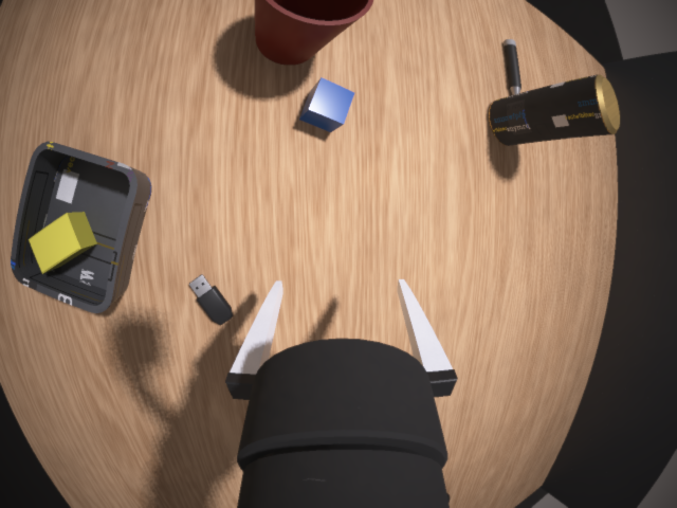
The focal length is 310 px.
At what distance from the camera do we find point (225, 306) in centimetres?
20.5

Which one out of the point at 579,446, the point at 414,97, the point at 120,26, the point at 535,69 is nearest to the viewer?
the point at 120,26

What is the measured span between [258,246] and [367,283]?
0.307 feet

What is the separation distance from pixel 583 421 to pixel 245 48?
0.93 m

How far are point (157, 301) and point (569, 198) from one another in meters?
0.51

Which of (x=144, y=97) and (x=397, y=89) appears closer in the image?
(x=144, y=97)

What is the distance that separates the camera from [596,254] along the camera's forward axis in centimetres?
41.8

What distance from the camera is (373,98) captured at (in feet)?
0.75

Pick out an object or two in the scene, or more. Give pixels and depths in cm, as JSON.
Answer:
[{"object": "marker", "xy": [512, 66], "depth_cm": 26.9}, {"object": "can", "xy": [556, 112], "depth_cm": 19.8}, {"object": "block", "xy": [327, 105], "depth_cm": 19.1}, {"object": "cup", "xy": [299, 33], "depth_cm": 14.3}, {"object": "tray", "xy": [103, 211], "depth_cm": 16.8}, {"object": "plug", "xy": [212, 301], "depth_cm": 20.1}]

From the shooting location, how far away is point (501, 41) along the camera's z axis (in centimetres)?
27.5

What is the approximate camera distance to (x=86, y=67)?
14.4 centimetres

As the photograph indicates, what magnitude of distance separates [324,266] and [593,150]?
0.51 m

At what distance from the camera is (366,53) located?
221 millimetres

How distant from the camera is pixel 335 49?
8.33 inches

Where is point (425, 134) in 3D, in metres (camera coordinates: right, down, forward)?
(0.078, -0.106, 0.252)

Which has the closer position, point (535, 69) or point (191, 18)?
point (191, 18)

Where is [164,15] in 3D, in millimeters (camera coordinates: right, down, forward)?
(-134, -183, 158)

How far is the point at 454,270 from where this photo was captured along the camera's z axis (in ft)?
0.93
